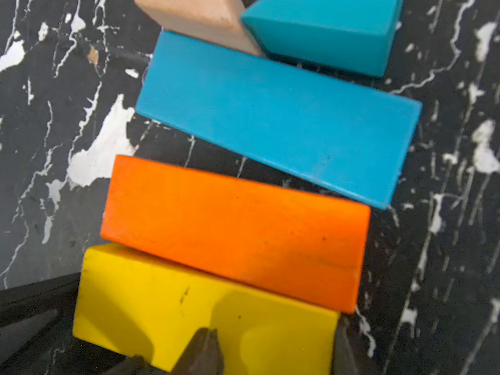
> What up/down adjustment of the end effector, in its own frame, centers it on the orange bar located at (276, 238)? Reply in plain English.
For the arm to point straight at the orange bar located at (276, 238), its up/down shift in the gripper's frame is 32 mm up.
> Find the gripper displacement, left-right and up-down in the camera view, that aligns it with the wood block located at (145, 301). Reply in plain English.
To face the wood block located at (145, 301) head-on, the hand should translate 37 mm to the left and 14 mm up.
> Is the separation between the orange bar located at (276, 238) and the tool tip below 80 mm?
Yes.
